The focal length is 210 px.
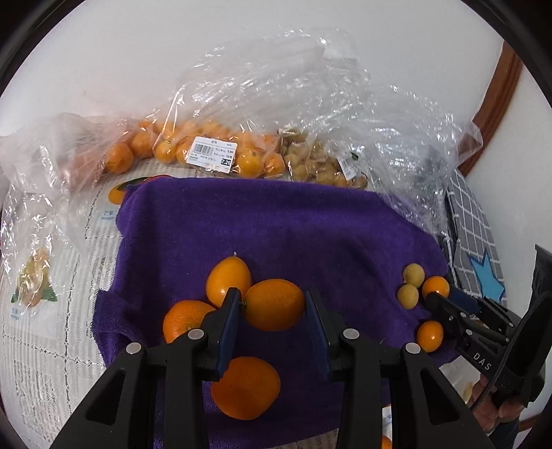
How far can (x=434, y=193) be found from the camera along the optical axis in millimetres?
241

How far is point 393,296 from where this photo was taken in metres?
0.19

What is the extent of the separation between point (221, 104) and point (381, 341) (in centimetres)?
31.9

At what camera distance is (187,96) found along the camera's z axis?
0.681ft

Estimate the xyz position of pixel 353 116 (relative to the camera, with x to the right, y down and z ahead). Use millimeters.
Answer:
(107, -163, 233)

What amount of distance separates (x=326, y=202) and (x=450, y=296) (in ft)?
0.61

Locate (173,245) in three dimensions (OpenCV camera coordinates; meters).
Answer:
(-0.086, 0.005, 0.169)

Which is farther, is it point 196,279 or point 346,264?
point 346,264

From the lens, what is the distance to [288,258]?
19.3 centimetres

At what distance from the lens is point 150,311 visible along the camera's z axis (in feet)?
0.43

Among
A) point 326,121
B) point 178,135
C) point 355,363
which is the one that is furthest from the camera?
point 326,121

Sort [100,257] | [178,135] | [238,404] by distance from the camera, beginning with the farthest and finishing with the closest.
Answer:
[178,135] > [100,257] > [238,404]

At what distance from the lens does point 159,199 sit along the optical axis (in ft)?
0.55

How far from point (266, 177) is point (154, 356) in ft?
0.73

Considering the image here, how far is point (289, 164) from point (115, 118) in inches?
9.86

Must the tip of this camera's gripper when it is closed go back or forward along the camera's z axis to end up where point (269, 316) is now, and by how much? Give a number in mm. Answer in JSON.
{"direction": "back", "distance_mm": 21}

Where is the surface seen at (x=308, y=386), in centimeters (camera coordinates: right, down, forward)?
(2.7, 11.0, 13.1)

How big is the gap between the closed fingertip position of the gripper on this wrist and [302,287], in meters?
0.06

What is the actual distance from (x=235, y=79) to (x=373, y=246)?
0.879ft

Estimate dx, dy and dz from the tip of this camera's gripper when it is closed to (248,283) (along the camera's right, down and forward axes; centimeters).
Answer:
(-1.7, -0.4, 1.7)

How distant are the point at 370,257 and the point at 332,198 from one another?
0.08m

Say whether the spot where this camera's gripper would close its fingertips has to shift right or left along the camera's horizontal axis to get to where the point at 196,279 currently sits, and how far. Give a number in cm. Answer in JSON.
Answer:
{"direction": "left", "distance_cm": 6.1}

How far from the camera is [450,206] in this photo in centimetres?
25.9

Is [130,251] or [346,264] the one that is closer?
[130,251]

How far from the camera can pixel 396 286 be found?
0.644 feet

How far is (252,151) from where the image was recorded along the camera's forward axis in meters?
0.23

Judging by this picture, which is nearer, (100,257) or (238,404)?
(238,404)
